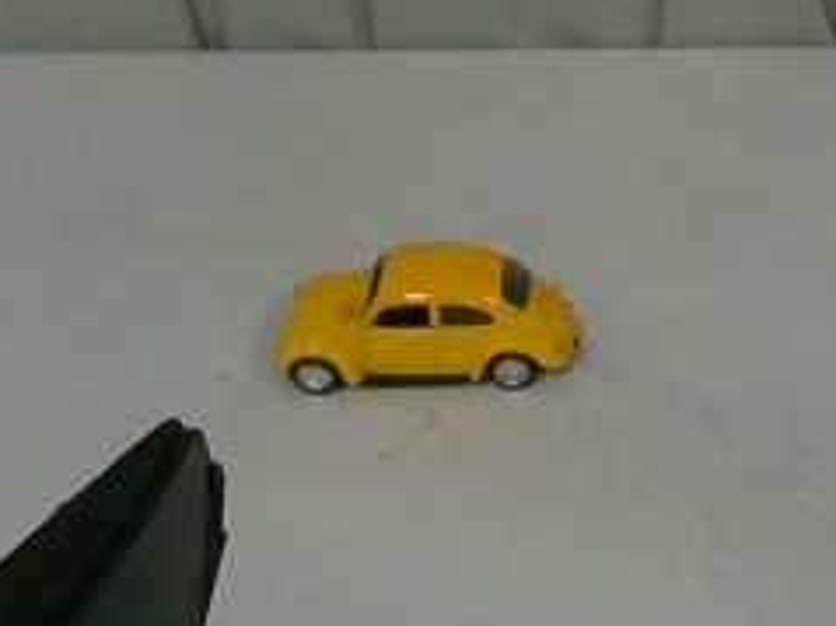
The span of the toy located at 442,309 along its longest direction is 9.4 cm.
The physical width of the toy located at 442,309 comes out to 4.5 cm.
